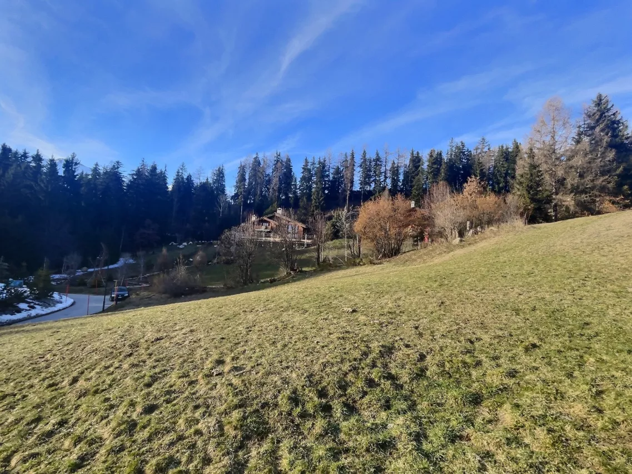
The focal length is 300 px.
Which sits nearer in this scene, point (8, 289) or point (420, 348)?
point (420, 348)

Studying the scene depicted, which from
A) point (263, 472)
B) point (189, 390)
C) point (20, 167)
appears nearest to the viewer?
point (263, 472)

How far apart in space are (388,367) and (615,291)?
751 cm

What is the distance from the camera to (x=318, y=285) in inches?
627

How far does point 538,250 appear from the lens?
47.7ft

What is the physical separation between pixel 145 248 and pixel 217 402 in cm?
6130

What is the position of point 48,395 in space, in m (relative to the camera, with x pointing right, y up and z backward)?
(-5.27, -3.13, -5.87)

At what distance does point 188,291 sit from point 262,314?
18683 millimetres

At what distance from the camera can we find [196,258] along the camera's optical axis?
42562 mm

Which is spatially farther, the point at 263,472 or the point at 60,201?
the point at 60,201

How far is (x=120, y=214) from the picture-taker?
6041cm

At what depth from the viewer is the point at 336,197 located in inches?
3130

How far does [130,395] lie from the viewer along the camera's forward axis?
5426 millimetres

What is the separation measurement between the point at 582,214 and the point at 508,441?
1658 inches

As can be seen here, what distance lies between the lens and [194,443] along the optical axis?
409 centimetres

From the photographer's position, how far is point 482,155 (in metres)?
74.7

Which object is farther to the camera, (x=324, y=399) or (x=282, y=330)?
(x=282, y=330)

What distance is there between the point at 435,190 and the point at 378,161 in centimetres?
4124

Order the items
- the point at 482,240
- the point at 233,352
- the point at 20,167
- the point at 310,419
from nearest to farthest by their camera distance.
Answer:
the point at 310,419 → the point at 233,352 → the point at 482,240 → the point at 20,167

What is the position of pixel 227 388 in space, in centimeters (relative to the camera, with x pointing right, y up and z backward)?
(-157, -268, -525)

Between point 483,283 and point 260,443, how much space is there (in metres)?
9.56

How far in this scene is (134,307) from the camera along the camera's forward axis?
22.8 m

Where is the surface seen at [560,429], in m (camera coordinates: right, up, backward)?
(3.04, -2.39, -3.70)
